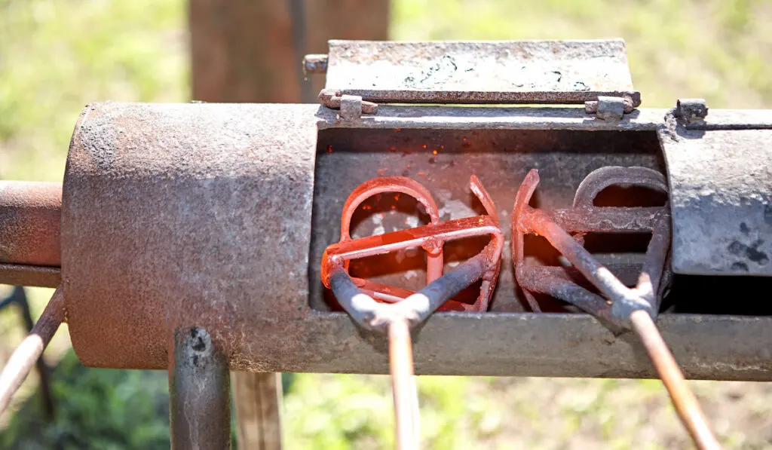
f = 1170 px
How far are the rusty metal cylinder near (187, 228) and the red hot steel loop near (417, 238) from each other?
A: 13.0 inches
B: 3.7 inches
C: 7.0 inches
C
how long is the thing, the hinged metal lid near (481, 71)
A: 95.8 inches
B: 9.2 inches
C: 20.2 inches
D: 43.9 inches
B
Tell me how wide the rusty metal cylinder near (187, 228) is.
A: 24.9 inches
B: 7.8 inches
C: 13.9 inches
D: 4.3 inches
B
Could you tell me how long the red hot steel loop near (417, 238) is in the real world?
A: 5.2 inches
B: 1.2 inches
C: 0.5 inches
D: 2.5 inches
A
